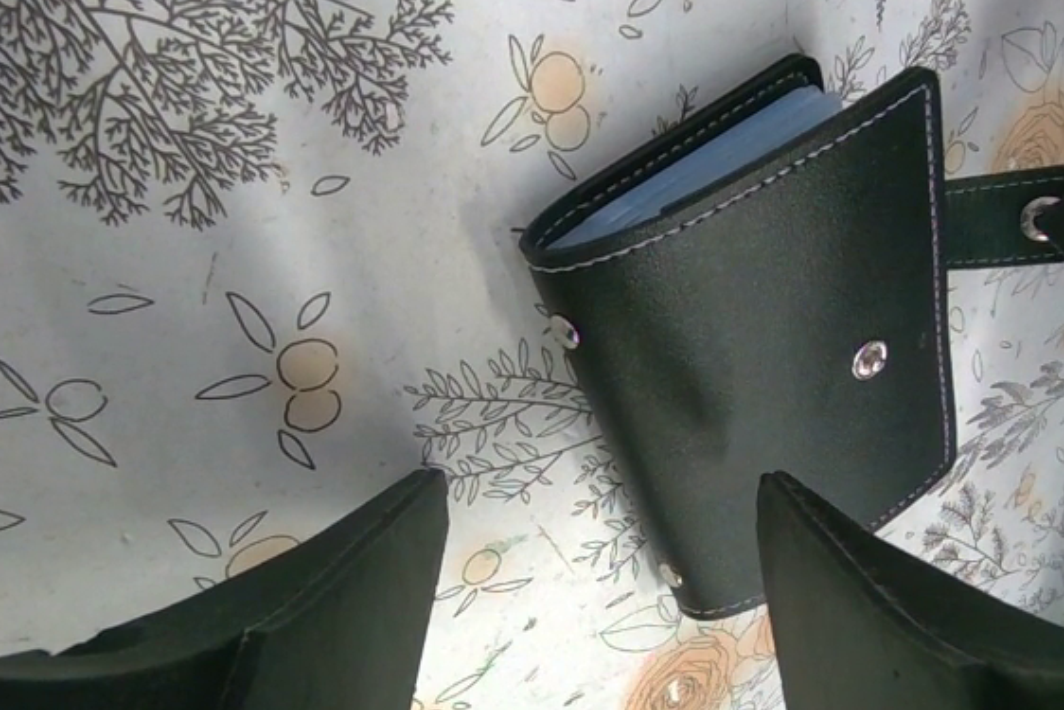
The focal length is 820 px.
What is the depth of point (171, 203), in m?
0.109
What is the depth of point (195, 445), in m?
0.124
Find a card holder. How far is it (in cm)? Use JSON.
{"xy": [746, 311], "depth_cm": 14.4}
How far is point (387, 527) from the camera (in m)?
0.111
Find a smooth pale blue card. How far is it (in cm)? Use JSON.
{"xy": [807, 106], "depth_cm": 14.7}
